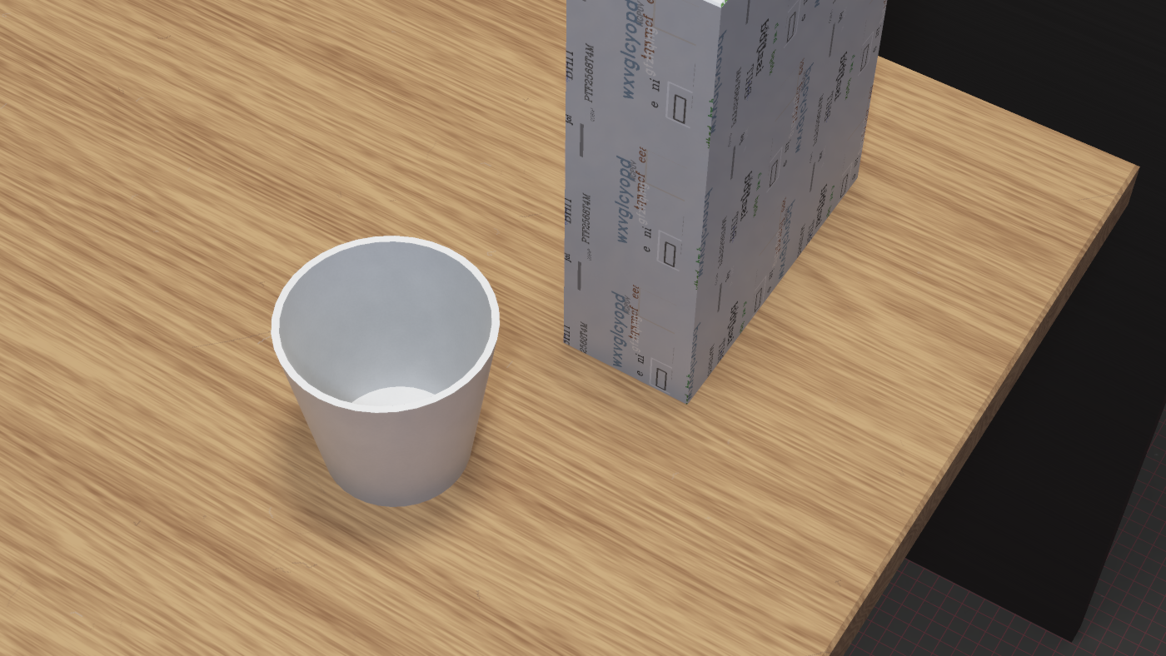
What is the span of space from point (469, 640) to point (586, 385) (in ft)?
0.44

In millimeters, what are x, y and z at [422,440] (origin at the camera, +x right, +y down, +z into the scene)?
(-61, 43, 804)

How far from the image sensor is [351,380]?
0.87 meters

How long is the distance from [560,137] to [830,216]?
132 mm

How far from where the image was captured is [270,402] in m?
0.88

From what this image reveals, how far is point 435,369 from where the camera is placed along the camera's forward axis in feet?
2.86

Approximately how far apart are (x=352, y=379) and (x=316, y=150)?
0.15 m

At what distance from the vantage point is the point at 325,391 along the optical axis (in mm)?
858

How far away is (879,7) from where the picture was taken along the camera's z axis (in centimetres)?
87.5

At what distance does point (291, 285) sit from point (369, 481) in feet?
0.28

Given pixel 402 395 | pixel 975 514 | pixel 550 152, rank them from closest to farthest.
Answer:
pixel 402 395
pixel 550 152
pixel 975 514

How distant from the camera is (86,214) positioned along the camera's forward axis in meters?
0.95

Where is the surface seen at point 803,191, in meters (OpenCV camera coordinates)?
(0.094, -0.058, 0.897)

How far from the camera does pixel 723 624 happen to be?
817 millimetres

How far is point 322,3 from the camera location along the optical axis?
1037 mm

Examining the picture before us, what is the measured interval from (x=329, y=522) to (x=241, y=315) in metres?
0.12

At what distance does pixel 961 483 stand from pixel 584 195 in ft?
3.31

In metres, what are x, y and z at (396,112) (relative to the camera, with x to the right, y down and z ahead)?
(-0.088, -0.102, 0.990)

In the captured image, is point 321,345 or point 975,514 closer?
point 321,345

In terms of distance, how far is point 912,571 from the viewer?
1876 mm

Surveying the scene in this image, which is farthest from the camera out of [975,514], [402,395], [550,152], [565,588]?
[975,514]
